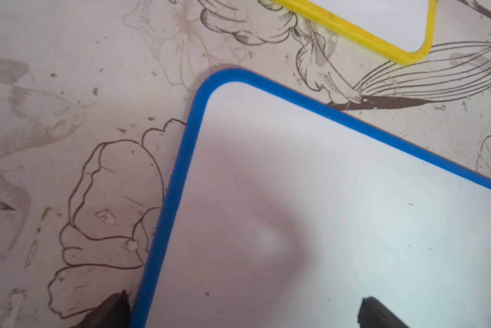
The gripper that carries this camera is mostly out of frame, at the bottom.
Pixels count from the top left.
| the whiteboard at [313, 214] distance from fingertips | 2 inches |
